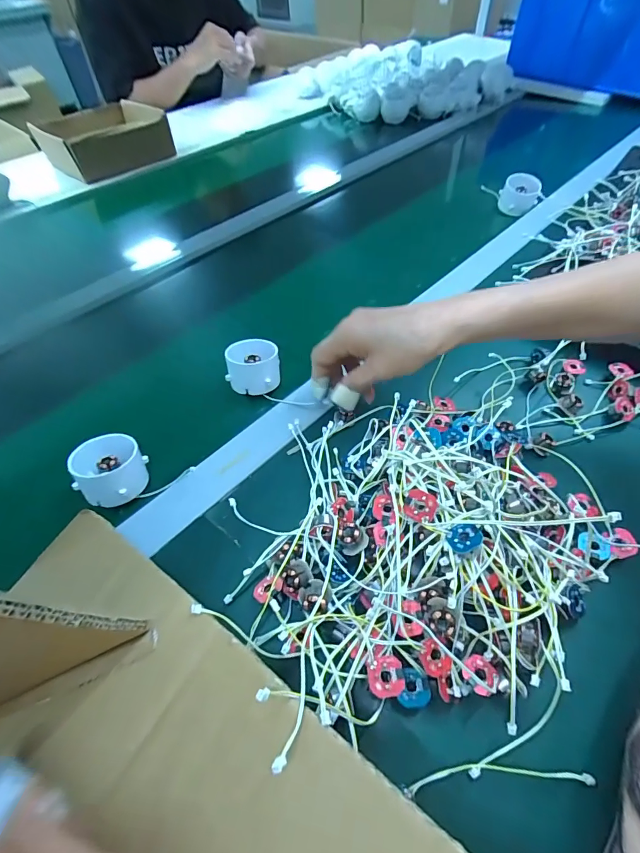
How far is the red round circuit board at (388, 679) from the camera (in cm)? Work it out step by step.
Endpoints: (385, 654), (385, 699)
Actual size ≈ 2.5 cm
Size in pixels = 699 − 654 = 45 px
Focal length ≈ 400 px
Depth = focal length × actual size / size in pixels = 400 × 2.5 / 45 = 22.2 cm
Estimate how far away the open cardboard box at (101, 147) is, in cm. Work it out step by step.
Endpoints: (45, 155), (169, 125)
Actual size ≈ 25.5 cm
Size in pixels = √((169 − 45)² + (155 − 125)²) = 128 px
Depth = focal length × actual size / size in pixels = 400 × 25.5 / 128 = 79.7 cm
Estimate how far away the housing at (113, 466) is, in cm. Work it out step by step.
Endpoints: (67, 471), (148, 471)
Actual size ≈ 6.5 cm
Size in pixels = 148 − 67 = 81 px
Depth = focal length × actual size / size in pixels = 400 × 6.5 / 81 = 32.1 cm
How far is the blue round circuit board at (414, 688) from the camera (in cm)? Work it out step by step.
Endpoints: (412, 667), (412, 710)
Actual size ≈ 2.5 cm
Size in pixels = 710 − 667 = 43 px
Depth = focal length × actual size / size in pixels = 400 × 2.5 / 43 = 23.3 cm
